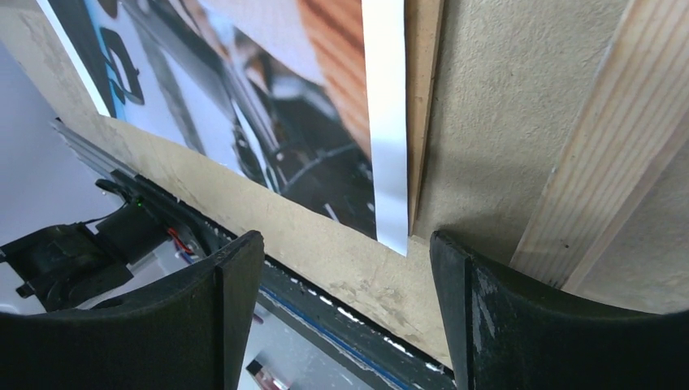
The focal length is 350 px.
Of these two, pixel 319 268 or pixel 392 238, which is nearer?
pixel 392 238

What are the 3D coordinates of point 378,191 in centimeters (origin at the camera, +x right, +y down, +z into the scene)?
(1.1, -0.4, 14.5)

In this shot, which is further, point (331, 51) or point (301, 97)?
point (301, 97)

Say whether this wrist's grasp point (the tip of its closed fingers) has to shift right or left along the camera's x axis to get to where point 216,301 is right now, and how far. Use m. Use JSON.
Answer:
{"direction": "left", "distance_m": 0.035}

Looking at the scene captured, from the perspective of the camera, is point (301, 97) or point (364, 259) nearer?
point (301, 97)

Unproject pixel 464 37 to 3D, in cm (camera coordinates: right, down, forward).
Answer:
(3.0, -4.4, 9.4)

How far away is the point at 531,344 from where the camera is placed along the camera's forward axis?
0.222 ft

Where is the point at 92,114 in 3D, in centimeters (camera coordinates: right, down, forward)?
(-29.1, -9.7, 39.2)

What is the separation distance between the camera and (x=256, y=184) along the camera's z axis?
0.23m

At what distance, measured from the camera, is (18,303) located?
0.33m

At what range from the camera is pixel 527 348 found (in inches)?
2.72

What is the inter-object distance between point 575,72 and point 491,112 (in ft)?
0.08

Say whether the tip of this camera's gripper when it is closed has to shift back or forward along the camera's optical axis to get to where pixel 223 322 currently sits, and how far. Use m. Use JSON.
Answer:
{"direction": "back", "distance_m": 0.047}

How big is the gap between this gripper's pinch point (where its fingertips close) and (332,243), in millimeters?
69

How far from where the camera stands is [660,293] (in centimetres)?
10.4

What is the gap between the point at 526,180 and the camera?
0.11 metres

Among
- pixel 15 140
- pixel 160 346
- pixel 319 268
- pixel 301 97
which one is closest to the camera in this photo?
pixel 160 346

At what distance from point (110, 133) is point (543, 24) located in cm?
44.4

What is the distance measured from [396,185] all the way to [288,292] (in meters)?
0.22

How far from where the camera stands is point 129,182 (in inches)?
17.48

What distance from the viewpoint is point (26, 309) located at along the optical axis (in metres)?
0.33

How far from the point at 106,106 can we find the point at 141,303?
0.990ft

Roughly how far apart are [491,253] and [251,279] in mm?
93

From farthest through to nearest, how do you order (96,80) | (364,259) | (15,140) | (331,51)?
(15,140), (96,80), (364,259), (331,51)

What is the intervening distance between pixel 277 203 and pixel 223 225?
0.14 meters

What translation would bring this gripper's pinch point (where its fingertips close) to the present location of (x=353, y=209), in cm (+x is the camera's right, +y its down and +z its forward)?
(0.3, -1.1, 1.4)

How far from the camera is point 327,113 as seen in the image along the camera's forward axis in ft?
0.45
